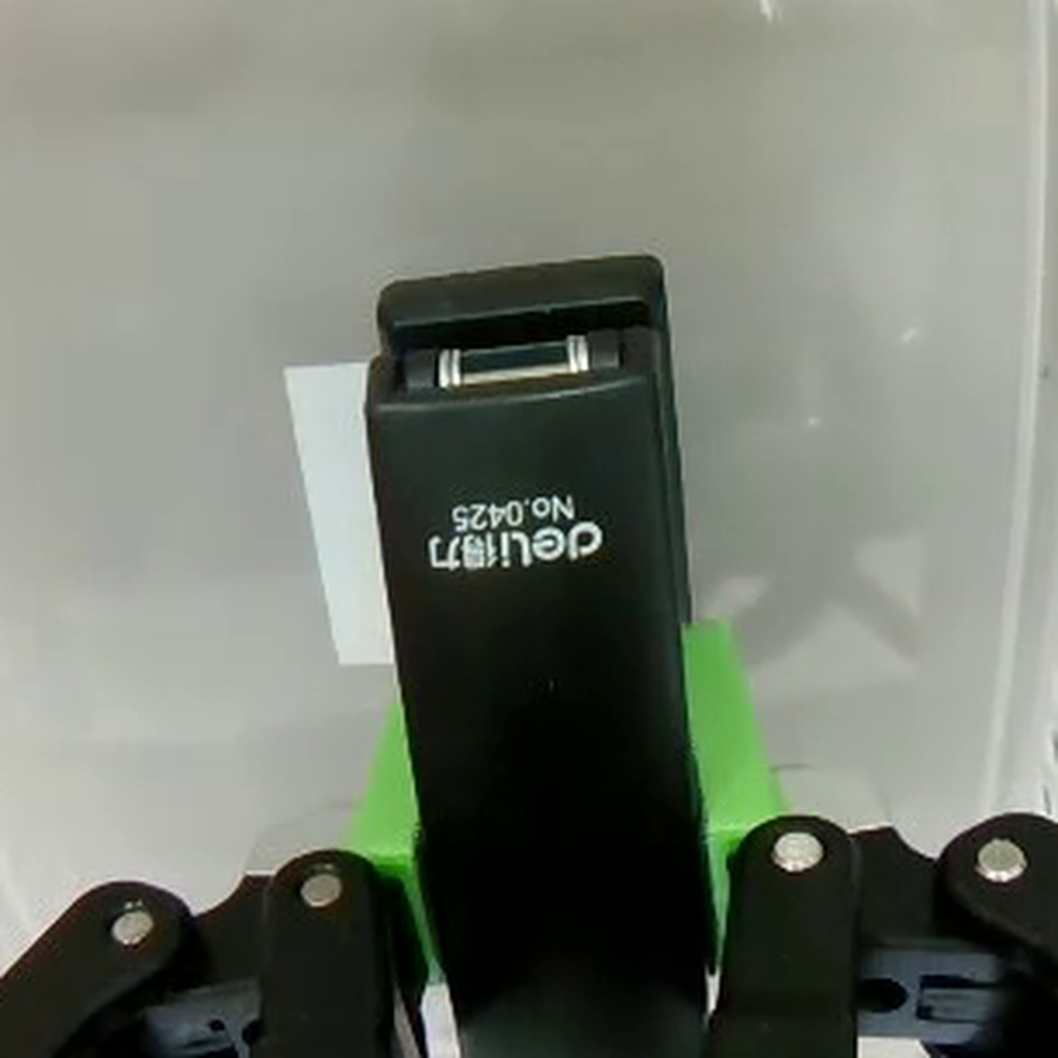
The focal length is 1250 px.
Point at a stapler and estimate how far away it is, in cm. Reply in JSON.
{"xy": [537, 765], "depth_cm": 11.4}
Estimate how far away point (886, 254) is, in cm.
16.1
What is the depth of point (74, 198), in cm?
16.0
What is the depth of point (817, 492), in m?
0.175
